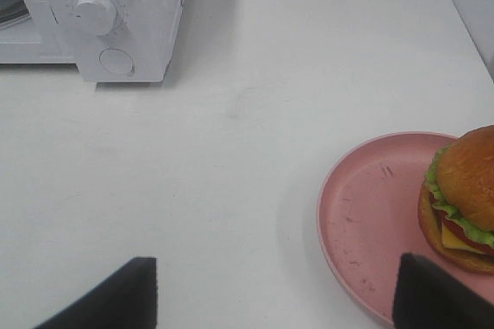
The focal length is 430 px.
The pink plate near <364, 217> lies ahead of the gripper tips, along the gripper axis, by 26.2 centimetres.
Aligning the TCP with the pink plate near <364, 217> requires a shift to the right.
